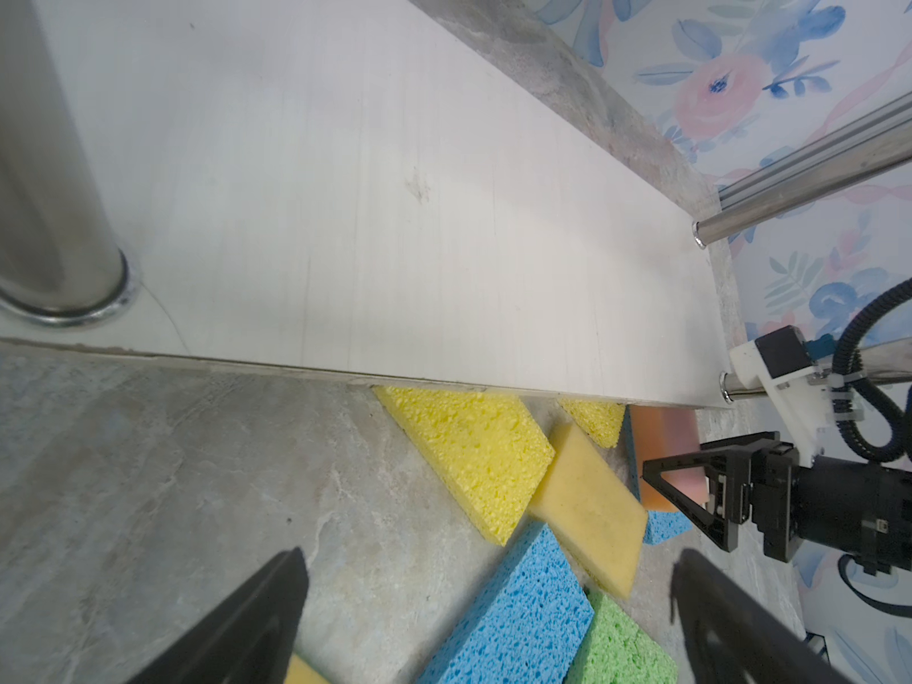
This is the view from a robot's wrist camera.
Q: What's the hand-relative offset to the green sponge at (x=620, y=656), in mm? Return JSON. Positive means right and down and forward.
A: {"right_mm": 95, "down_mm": 224, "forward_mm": 90}
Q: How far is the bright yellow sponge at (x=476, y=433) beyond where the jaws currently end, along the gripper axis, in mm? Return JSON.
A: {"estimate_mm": 130}
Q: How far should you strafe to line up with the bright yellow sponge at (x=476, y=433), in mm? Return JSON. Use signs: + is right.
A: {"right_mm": -8}
